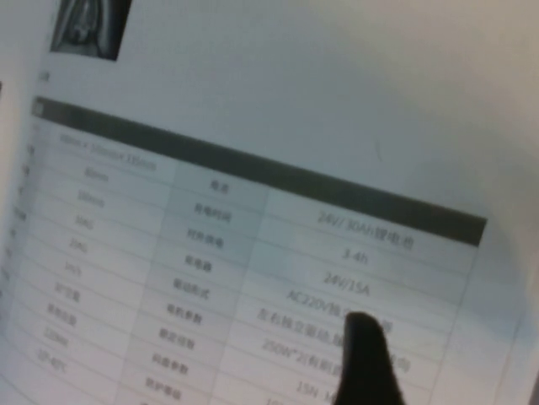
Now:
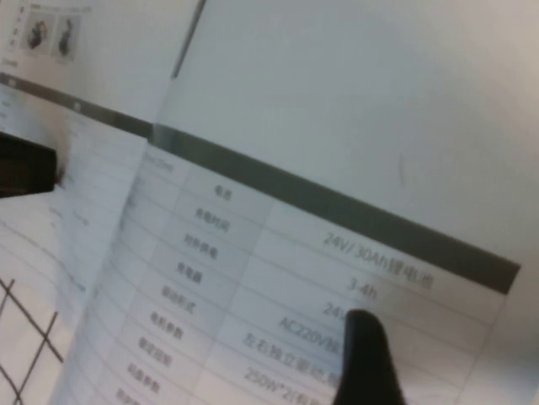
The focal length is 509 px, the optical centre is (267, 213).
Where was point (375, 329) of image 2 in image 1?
on the gripper
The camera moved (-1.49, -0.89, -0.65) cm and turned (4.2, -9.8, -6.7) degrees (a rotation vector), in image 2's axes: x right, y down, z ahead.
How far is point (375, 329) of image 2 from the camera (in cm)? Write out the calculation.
Same point in image 1: it moves with the camera, so can't triangulate
Depth ≈ 10.6 cm
